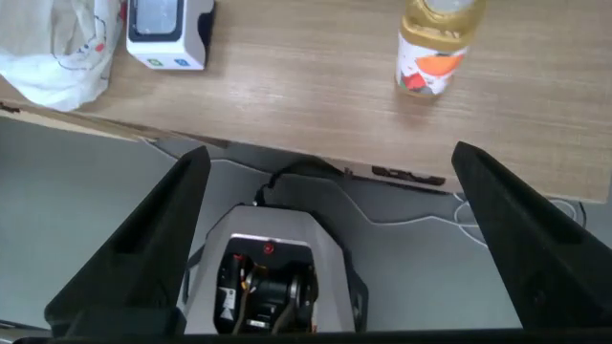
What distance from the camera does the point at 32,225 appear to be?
1295mm

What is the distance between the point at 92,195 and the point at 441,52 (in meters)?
1.41

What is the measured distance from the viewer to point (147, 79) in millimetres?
450

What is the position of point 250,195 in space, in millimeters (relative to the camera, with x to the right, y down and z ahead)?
(-203, 98, 1137)

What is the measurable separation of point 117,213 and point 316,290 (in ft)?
2.75

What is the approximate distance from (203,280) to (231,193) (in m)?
0.33

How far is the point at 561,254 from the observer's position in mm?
69

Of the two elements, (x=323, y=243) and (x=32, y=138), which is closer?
(x=323, y=243)

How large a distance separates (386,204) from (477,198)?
1.05 metres

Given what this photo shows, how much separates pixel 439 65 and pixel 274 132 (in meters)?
0.21

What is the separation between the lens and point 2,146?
1385 millimetres

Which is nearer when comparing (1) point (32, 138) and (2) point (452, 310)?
(2) point (452, 310)

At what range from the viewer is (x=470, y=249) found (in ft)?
3.46

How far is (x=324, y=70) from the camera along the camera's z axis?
405 millimetres

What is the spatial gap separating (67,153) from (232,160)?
0.76 meters

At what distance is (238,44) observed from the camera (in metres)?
0.43

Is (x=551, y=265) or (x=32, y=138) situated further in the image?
(x=32, y=138)

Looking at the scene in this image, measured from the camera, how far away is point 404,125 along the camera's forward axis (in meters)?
0.38

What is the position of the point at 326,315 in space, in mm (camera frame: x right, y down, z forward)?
(63, 452, 950)

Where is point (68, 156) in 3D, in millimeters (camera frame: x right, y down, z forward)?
(-1007, -51, 1309)

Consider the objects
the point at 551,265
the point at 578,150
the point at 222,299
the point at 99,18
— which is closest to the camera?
the point at 551,265

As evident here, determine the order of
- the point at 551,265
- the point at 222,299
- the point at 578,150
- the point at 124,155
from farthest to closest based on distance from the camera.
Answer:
the point at 124,155 > the point at 222,299 > the point at 578,150 > the point at 551,265

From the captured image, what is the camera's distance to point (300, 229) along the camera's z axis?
99.7 cm
